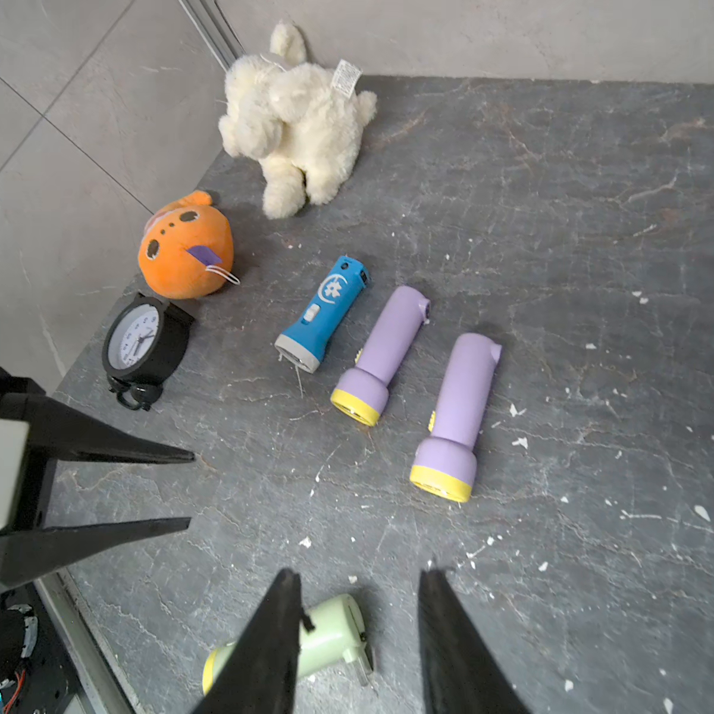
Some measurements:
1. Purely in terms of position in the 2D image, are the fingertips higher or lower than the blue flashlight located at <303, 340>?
Lower
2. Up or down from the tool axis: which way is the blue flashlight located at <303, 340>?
Down
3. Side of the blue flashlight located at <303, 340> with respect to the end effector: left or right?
Left
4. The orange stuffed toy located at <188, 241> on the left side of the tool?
Yes
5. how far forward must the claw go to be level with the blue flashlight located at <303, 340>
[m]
0.284 m
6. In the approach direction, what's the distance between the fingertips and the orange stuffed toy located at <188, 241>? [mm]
393 mm
